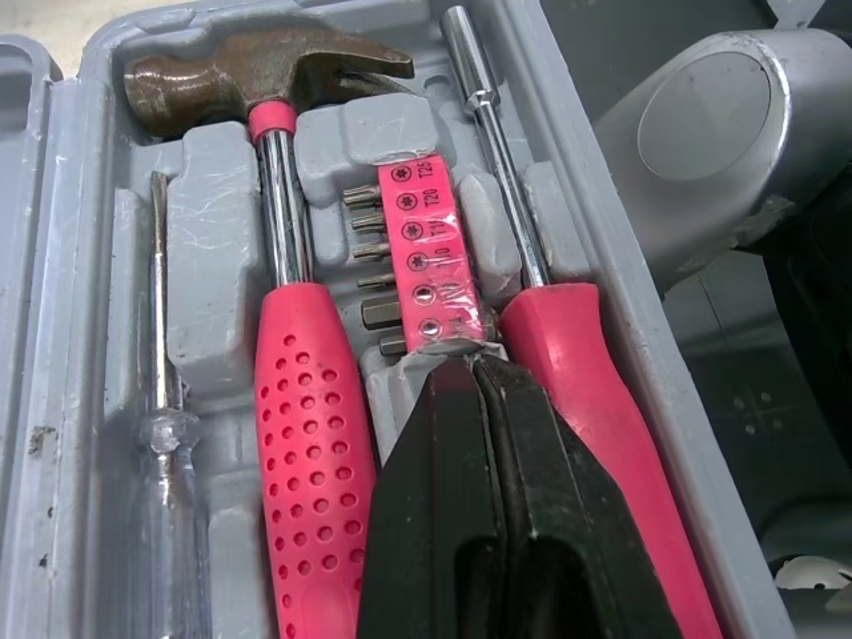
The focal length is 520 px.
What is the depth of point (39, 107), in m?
0.125
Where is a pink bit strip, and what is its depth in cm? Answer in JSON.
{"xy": [418, 254], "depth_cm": 11.0}
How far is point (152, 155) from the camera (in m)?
0.125
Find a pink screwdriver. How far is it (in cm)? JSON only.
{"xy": [586, 373], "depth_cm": 9.8}
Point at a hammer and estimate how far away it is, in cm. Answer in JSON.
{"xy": [300, 386], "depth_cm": 9.9}
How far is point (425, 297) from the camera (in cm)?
10.7
